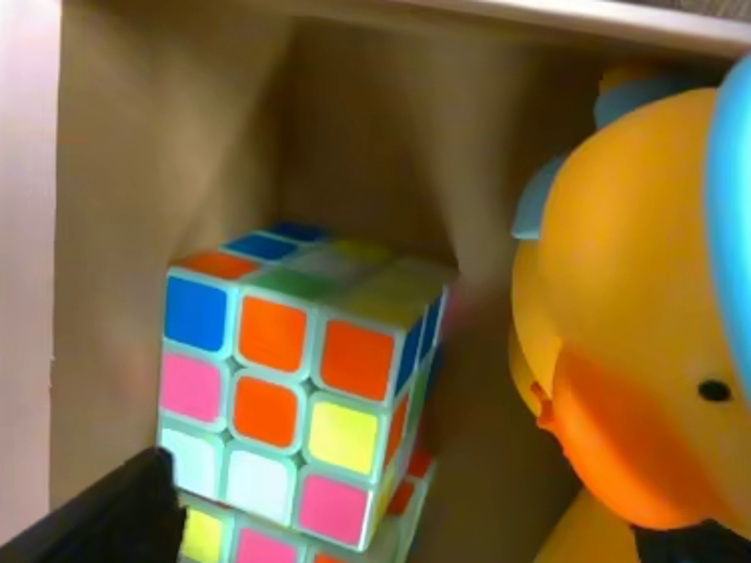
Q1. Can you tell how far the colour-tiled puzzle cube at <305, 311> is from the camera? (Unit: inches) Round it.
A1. 5 inches

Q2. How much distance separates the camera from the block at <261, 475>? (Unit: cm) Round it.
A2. 15 centimeters

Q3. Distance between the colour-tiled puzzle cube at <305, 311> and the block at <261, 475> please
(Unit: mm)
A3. 43 millimeters

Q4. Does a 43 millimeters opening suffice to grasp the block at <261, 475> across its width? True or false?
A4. true

